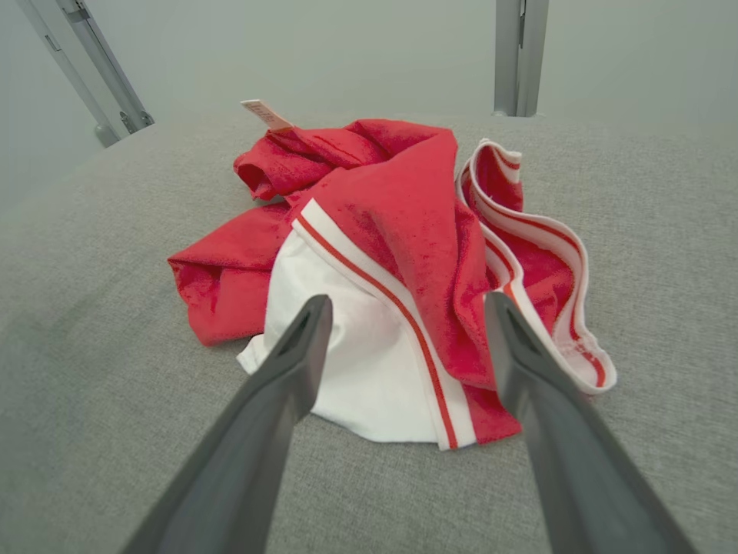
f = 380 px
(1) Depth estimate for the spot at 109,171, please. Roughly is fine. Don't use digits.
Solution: forty-seven centimetres
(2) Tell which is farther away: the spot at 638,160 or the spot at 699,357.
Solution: the spot at 638,160
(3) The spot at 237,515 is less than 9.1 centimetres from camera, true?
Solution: yes
